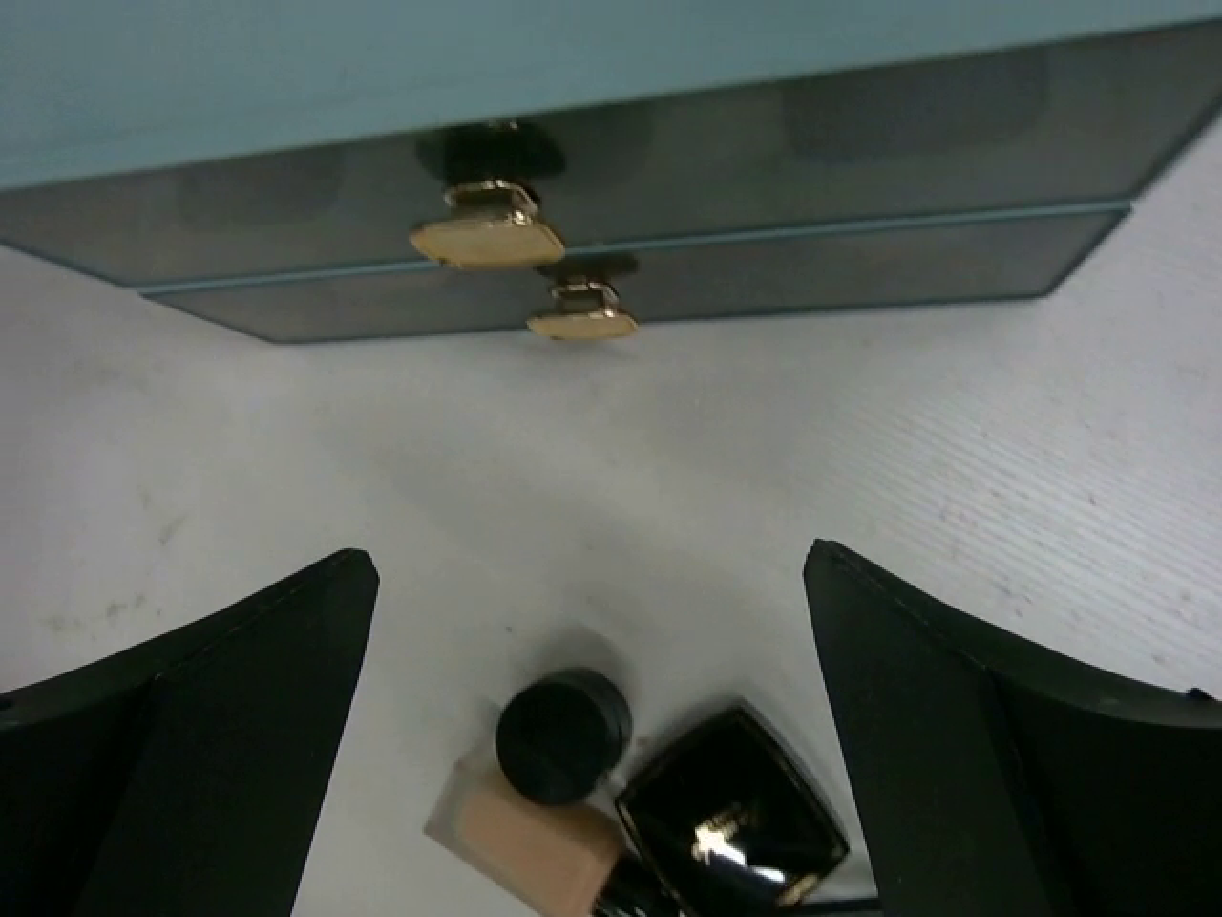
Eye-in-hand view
Using top-left origin pixel coordinates, which of the black round compact near (566, 730) or the gold handle near (493, 228) has the maximum vertical coordinate?
Answer:
The black round compact.
If your eyes travel down the frame, which of the gold handle near (493, 228) or the black round compact near (566, 730) is the final one they meet?
Answer:
The black round compact.
